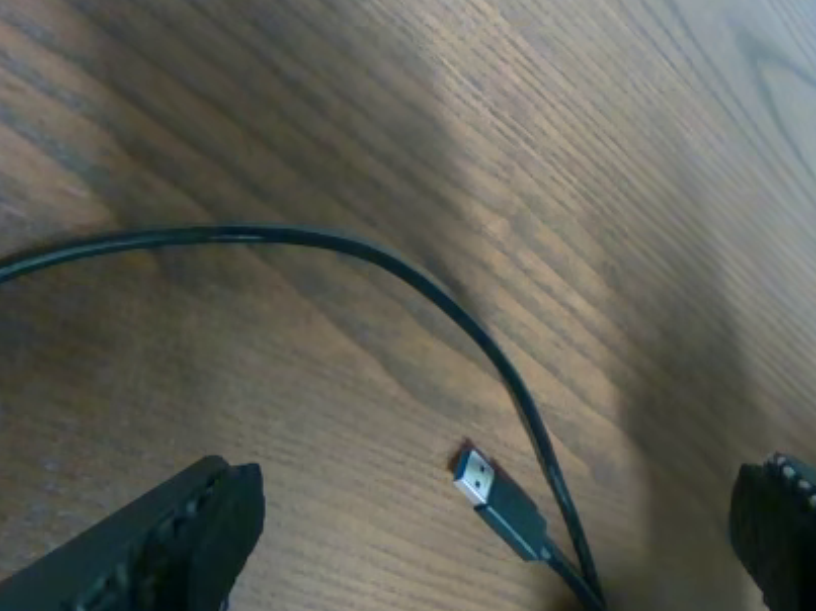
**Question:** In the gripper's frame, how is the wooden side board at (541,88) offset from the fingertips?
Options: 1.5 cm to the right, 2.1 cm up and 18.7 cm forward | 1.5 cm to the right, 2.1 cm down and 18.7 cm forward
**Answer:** 1.5 cm to the right, 2.1 cm up and 18.7 cm forward

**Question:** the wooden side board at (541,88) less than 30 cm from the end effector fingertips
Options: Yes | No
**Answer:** Yes

